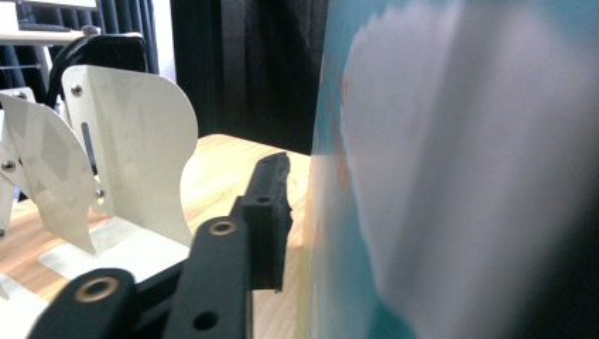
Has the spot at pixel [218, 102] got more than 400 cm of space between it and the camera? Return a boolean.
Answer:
False
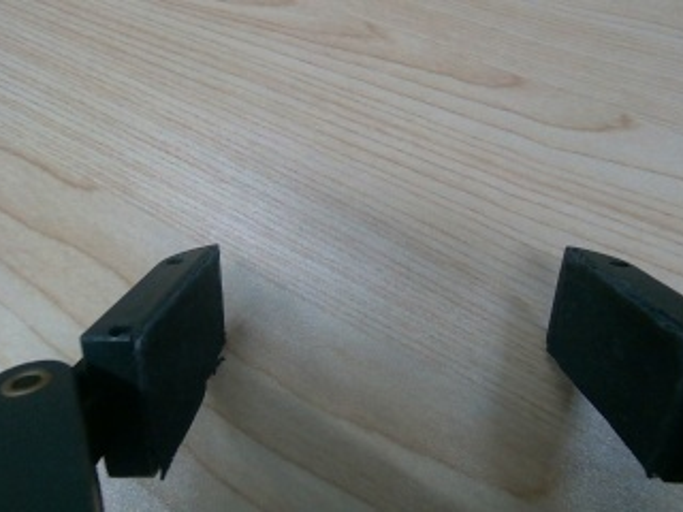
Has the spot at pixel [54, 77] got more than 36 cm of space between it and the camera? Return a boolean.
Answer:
False
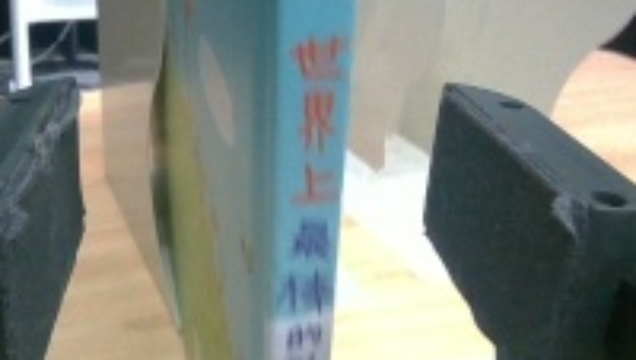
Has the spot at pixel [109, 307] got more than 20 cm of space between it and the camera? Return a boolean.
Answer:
True
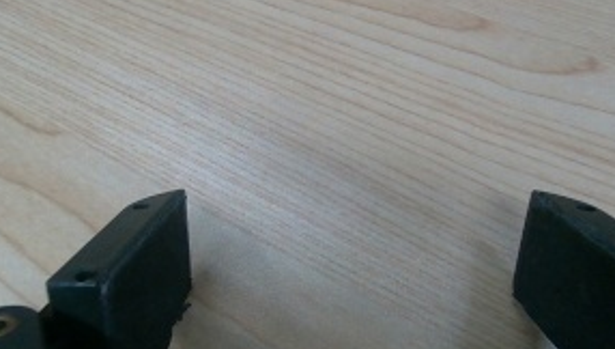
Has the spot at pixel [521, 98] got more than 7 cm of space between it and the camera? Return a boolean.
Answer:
True
